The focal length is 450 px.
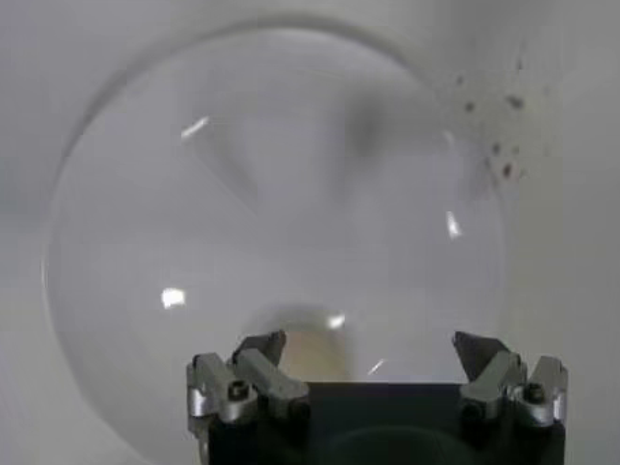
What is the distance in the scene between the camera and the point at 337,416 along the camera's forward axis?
148 millimetres

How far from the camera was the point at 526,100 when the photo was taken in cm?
35.2

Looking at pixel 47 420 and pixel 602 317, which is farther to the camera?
pixel 602 317

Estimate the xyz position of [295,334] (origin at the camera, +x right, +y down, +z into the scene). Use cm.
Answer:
(-1.0, 7.7, 33.7)

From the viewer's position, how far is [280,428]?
0.467ft

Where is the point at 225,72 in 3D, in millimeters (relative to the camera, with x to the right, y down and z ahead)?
(-56, -107, 306)

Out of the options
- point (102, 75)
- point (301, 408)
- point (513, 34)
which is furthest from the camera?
point (513, 34)

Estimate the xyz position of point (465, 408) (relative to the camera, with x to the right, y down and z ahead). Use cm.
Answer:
(5.2, 5.9, 14.5)

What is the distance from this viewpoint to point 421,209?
339 millimetres

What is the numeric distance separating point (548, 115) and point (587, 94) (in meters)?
0.042

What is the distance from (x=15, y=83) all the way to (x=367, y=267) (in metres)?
0.268

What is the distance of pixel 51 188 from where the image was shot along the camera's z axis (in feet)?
1.027

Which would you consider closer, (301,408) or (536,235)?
(301,408)

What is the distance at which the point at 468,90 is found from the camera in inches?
13.59

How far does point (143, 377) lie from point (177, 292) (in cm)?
6.3

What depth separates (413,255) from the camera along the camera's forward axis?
0.343m

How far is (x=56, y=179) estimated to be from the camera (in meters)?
0.313

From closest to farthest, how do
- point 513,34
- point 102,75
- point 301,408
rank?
point 301,408
point 102,75
point 513,34

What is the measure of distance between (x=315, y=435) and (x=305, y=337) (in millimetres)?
200

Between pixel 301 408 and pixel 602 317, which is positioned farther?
pixel 602 317

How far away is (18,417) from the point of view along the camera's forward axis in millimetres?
319

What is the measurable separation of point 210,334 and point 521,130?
29.3 centimetres

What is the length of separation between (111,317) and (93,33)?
0.190 metres
